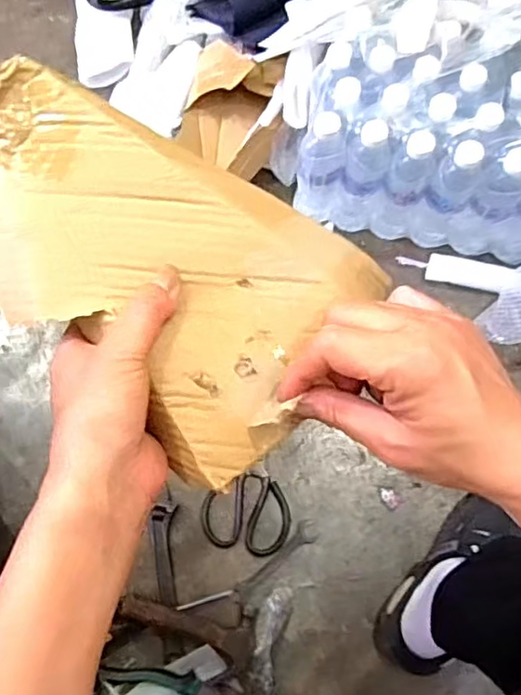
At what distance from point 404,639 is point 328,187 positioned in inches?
24.27

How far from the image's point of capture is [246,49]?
967mm

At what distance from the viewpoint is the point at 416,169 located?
2.781 feet

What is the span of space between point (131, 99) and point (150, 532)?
28.15 inches

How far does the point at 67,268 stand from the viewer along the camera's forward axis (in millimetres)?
361

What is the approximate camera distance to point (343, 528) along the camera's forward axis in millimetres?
840

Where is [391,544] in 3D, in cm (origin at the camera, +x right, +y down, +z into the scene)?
(17.8, 27.3, 84.8)

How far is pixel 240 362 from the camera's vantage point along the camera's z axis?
1.148 feet

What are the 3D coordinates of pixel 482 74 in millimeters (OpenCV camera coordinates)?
(289, -356, 836)

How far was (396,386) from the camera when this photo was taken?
29.7cm

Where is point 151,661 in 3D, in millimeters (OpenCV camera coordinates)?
(-141, 405, 767)

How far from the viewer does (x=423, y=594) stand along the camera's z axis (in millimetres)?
745

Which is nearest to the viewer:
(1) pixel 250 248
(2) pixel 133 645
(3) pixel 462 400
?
(3) pixel 462 400

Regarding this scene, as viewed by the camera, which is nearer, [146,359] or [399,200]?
[146,359]

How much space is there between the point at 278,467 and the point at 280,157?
483mm

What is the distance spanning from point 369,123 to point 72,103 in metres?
0.52

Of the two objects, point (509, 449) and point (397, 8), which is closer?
point (509, 449)

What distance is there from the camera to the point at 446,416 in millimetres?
295

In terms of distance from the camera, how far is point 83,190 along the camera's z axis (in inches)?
14.46

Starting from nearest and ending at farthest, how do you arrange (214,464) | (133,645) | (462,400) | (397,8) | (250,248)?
(462,400) → (214,464) → (250,248) → (133,645) → (397,8)

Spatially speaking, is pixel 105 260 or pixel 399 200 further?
pixel 399 200

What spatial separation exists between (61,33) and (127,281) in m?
0.98

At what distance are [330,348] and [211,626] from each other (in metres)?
0.59
